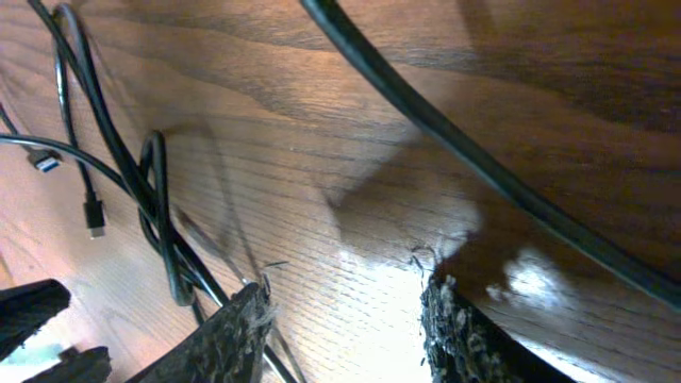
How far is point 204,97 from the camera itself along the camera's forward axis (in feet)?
0.425

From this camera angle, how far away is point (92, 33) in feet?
0.545

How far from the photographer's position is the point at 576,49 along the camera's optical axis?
0.061 m

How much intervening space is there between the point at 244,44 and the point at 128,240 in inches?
7.16

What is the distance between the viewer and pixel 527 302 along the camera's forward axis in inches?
3.20

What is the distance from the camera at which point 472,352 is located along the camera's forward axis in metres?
0.062

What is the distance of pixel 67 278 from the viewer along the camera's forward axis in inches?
15.06

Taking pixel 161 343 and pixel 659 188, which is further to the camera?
pixel 161 343

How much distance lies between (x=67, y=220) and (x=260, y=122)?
0.953 feet

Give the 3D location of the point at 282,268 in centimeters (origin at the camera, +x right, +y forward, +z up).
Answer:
(-2.1, 13.5, -3.1)

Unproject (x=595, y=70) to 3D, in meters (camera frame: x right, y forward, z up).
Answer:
(0.046, 0.060, 0.021)

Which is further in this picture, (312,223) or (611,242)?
(312,223)

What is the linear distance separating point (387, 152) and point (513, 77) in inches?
1.33

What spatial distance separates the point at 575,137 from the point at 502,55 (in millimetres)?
21

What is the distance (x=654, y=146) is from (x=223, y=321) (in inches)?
3.37

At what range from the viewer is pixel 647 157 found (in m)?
0.060

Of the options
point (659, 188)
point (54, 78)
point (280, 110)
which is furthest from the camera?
point (54, 78)

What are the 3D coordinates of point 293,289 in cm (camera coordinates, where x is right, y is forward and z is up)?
(-1.7, 13.5, -3.9)

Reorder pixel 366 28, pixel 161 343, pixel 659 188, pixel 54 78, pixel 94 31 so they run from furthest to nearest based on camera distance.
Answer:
pixel 161 343 → pixel 54 78 → pixel 94 31 → pixel 366 28 → pixel 659 188

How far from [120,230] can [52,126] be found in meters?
0.095

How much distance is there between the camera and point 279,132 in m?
0.112

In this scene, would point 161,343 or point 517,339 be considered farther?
point 161,343

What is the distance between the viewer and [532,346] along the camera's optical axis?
84 millimetres
